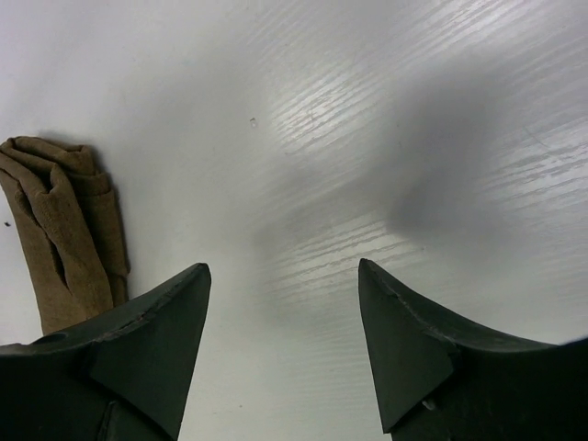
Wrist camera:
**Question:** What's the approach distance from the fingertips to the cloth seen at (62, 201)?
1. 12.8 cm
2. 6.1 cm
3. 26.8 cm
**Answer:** 2

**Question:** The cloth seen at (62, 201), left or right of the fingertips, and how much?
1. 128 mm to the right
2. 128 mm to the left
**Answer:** 2

